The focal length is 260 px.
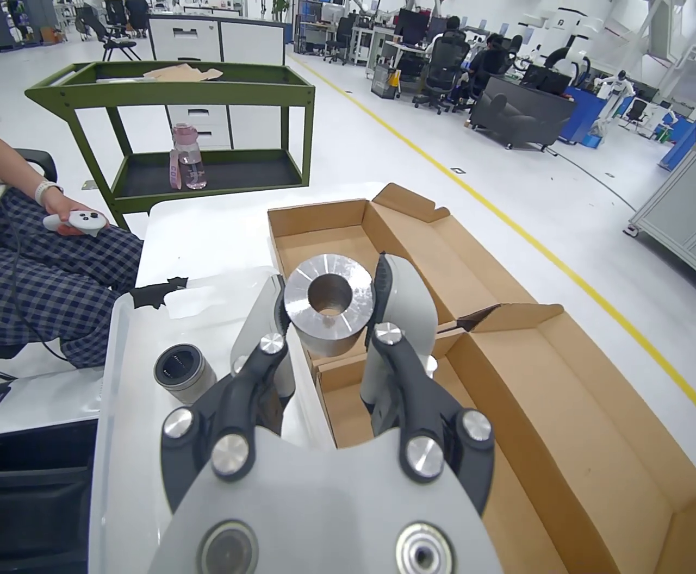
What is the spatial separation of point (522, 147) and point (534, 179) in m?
1.151

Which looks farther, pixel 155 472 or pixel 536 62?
pixel 536 62

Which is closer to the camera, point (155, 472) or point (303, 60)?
point (155, 472)

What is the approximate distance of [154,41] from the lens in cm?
132.0

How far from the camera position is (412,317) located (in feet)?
0.328

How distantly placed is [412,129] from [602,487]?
3572 mm

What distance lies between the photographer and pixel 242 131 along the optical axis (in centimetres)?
190.3

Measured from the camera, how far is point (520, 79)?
10.366ft

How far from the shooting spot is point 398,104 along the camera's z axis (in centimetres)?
390.3

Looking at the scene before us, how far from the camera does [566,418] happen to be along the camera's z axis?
308 millimetres

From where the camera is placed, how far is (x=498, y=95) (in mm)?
3000

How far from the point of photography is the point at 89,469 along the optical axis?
50.5 cm

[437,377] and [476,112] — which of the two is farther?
[476,112]

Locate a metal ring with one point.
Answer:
(329,305)

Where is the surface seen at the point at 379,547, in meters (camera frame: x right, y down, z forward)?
(0.008, 0.049, 0.044)

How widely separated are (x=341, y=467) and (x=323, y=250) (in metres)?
0.484

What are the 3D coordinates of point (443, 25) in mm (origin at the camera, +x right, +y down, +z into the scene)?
(1497, -3526, 3368)

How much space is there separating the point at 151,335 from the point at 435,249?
514 millimetres
